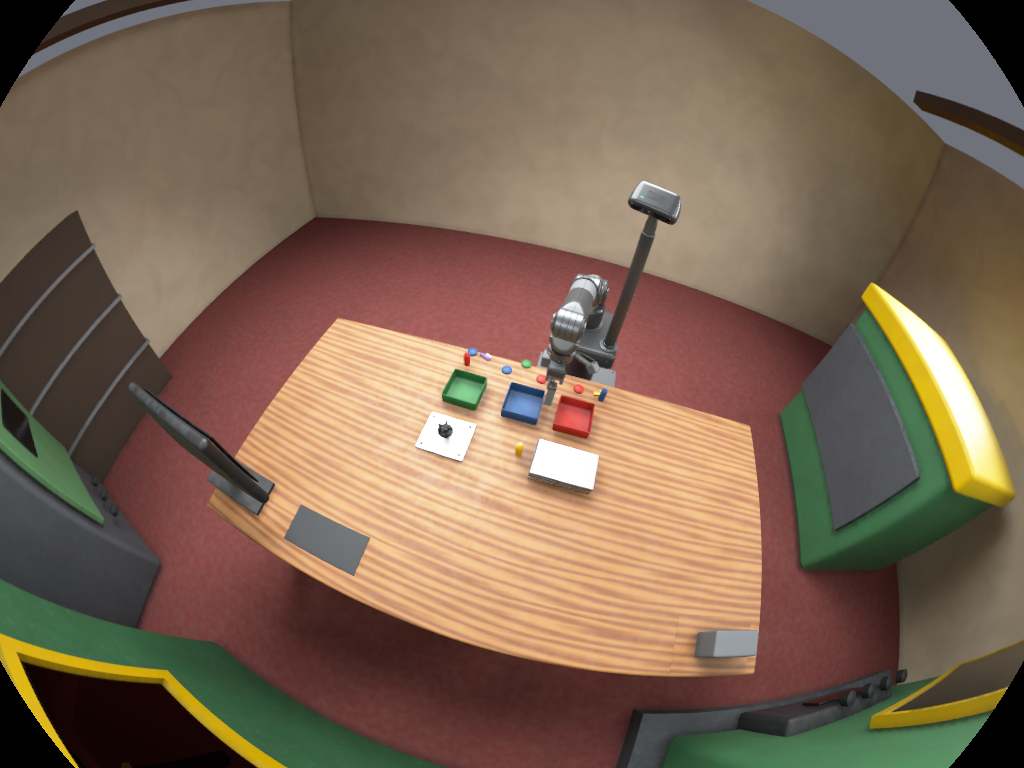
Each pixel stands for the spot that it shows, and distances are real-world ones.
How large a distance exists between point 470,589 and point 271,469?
0.845 metres

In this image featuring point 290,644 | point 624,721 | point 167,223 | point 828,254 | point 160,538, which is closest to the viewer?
point 624,721

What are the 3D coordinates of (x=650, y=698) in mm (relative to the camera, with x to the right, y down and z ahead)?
(715, 1623, 1191)

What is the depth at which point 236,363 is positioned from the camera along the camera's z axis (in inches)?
91.97

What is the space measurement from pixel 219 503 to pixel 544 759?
185.2 centimetres

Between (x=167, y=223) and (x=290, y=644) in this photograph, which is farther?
(x=167, y=223)

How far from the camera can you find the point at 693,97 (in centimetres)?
206.8

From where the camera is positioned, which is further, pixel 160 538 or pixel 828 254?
pixel 828 254

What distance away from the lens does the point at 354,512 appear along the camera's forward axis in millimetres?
1028

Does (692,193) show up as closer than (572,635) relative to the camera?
No

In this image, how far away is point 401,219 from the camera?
12.778 feet

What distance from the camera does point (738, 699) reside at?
3.634ft

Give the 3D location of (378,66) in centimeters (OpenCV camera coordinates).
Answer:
(-139.7, -332.2, 240.9)

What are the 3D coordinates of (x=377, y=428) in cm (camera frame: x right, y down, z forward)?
(-50.3, 16.7, 124.1)

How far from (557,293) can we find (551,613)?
9.054ft

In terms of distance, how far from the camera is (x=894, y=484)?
1006 millimetres

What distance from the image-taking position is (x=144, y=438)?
1746 millimetres

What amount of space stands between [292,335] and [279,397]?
1.642m

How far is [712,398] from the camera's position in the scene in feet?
8.239

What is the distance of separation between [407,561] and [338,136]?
14.718 ft

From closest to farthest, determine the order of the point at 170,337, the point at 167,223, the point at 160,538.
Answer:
1. the point at 160,538
2. the point at 167,223
3. the point at 170,337

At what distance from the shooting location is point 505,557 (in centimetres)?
99.1

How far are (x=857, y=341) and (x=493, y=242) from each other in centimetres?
358.1
